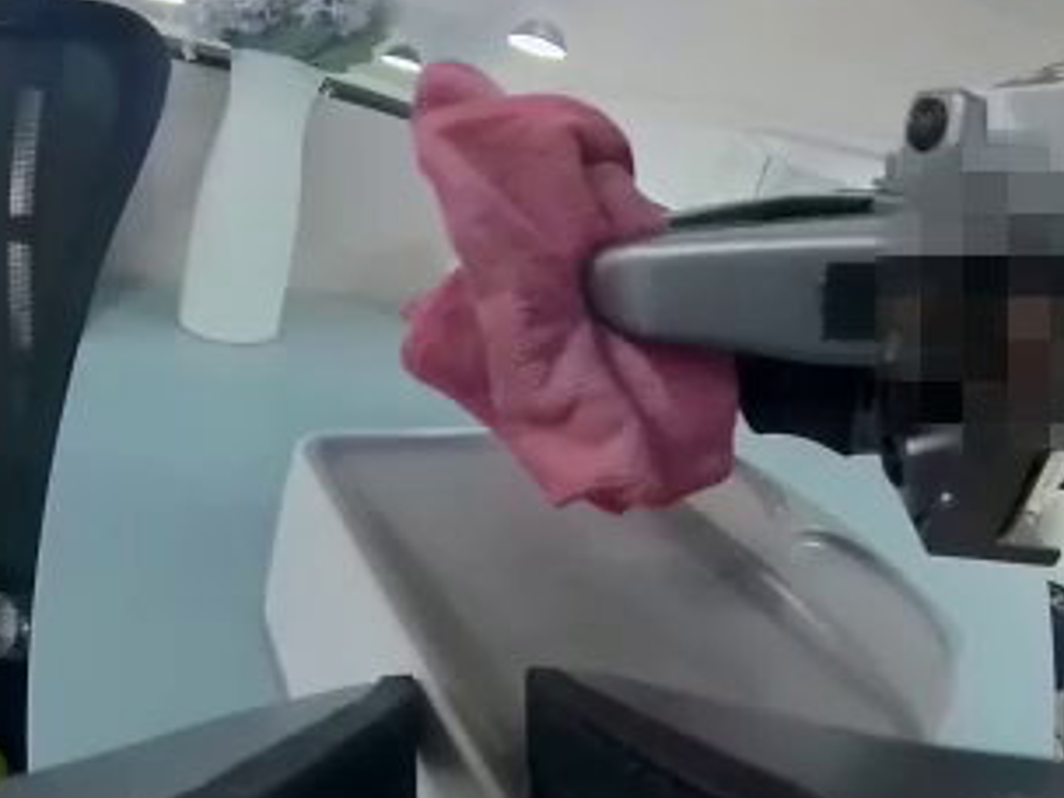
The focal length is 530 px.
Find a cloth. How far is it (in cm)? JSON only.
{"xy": [614, 421], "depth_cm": 13.8}
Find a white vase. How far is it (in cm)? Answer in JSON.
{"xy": [250, 190], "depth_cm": 39.6}
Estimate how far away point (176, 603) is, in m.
0.20
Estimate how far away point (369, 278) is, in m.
0.67
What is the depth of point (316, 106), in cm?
53.2
